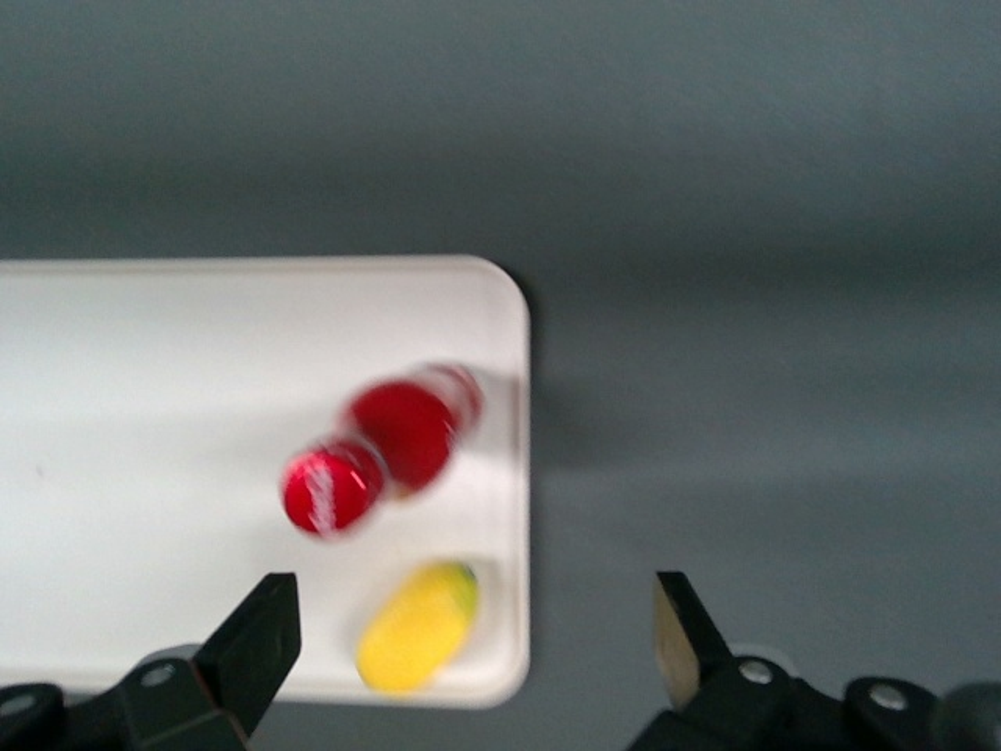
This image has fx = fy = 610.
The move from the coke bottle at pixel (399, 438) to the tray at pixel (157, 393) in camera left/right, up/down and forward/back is 17.0cm to the left, 1.4cm up and 12.7cm forward.
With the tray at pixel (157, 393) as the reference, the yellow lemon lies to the right in the picture.
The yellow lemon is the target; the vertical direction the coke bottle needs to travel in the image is down.
